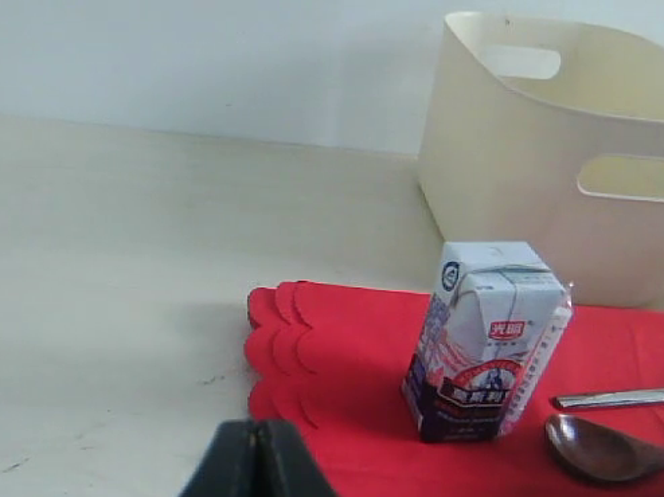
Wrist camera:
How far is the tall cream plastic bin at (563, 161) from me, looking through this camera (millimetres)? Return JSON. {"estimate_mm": 400}
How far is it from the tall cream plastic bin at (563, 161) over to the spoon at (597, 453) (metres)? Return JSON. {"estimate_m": 0.171}
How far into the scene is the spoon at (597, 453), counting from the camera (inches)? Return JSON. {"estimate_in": 13.6}
